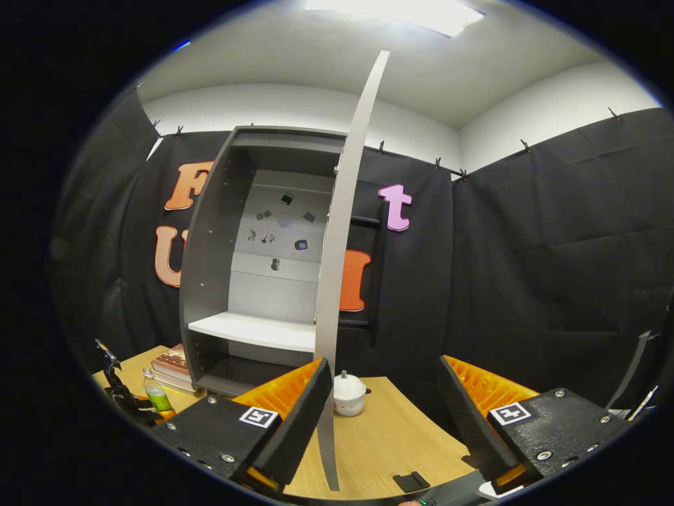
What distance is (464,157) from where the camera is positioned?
1.870 m

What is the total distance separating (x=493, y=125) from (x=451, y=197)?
1.168 metres

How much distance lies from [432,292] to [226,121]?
2.310m

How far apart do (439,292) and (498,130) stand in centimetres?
171.8

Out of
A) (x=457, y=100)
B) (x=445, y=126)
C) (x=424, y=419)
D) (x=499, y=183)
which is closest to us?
(x=424, y=419)

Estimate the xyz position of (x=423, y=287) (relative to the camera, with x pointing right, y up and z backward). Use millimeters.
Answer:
(462, -216, -1142)

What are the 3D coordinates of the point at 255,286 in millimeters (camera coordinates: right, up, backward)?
(-312, -139, -811)

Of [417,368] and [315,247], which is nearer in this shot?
[315,247]

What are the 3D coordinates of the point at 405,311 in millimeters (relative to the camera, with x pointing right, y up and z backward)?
(354, -354, -1112)

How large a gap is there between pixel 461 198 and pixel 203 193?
1.405 meters

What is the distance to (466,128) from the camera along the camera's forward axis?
1.843 m

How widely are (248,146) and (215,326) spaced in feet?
1.981

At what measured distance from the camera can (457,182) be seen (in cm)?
131.5

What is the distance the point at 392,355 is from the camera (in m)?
1.064

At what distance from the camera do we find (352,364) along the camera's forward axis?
1052 mm

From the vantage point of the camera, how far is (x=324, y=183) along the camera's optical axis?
911mm

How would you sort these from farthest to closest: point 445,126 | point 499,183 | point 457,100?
point 445,126 > point 457,100 > point 499,183

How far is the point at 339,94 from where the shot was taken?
5.958ft

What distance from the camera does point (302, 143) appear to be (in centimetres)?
63.6

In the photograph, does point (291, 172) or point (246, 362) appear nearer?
point (246, 362)

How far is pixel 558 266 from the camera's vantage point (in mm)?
546

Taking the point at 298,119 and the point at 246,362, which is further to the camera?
the point at 298,119

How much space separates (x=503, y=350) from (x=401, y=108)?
103.79 inches
